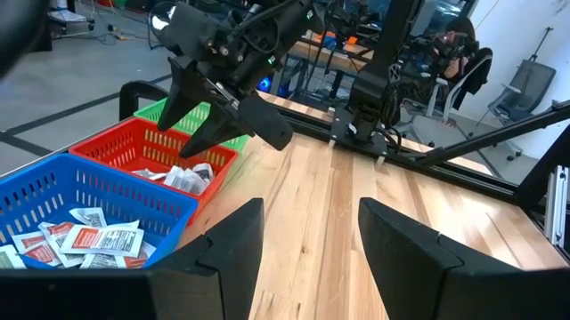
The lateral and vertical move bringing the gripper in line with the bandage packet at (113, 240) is 172 mm to the left and 104 mm down.
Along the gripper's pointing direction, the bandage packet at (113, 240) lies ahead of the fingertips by 129 mm.
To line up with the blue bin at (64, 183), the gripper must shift left.
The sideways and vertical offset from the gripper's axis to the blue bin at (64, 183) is 242 mm to the left and 66 mm down.
